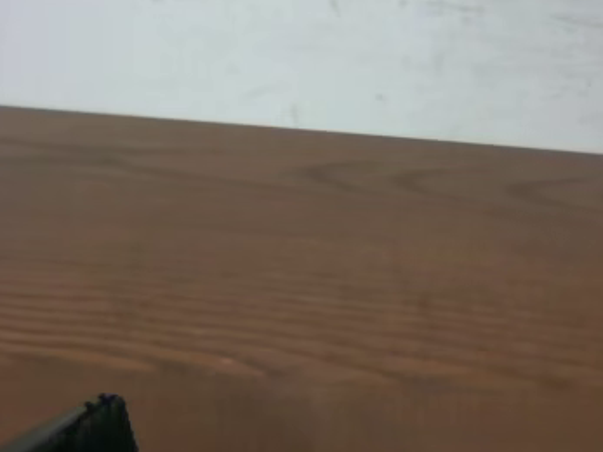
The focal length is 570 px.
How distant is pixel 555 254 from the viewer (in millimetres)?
424

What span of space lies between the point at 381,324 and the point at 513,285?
4.28 inches

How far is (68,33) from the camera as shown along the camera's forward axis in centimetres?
58.5

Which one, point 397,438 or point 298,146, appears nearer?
point 397,438

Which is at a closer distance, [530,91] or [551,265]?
[551,265]

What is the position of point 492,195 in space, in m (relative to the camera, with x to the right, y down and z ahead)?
(0.177, -0.028, 0.502)

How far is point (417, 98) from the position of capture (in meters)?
0.574

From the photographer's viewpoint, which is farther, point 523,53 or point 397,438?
point 523,53

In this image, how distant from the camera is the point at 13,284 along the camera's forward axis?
386 millimetres

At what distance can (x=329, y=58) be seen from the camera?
0.565 metres

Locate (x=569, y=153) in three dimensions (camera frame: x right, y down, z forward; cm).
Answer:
(29.3, -7.9, 58.1)

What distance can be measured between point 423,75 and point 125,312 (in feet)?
1.200

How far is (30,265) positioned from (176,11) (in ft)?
0.939

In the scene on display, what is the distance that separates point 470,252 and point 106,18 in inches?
16.23

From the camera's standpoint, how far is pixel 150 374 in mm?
324

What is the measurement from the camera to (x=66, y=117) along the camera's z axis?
2.012 ft

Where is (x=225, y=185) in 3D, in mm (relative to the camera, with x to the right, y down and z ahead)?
(-63, -35, 503)

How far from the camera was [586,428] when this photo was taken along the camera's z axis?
289mm

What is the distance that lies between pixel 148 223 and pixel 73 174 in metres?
0.106

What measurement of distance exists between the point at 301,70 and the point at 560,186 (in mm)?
283

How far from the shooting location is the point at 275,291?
1.257 ft

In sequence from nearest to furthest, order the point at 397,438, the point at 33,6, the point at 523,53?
the point at 397,438 → the point at 523,53 → the point at 33,6

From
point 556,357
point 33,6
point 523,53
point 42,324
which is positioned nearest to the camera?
point 556,357
